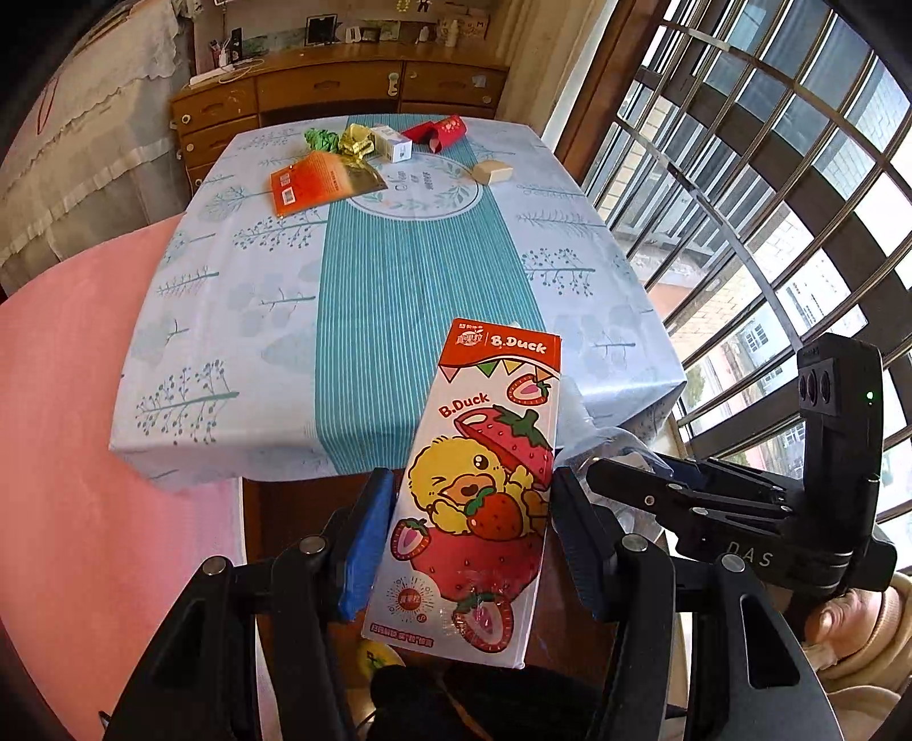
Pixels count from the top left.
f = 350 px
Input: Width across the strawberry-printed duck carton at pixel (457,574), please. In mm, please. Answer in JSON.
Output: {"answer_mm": 50}
